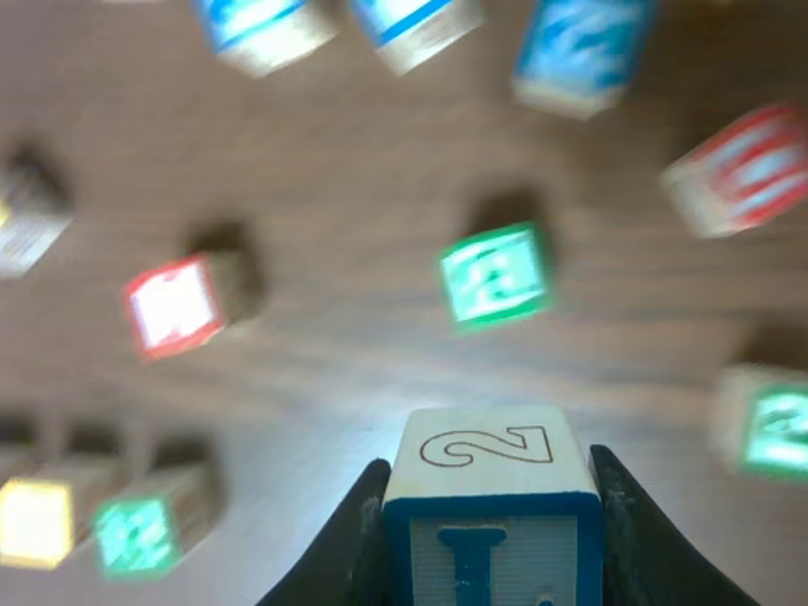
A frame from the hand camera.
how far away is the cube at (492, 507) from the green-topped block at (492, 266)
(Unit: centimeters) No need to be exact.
12 centimeters
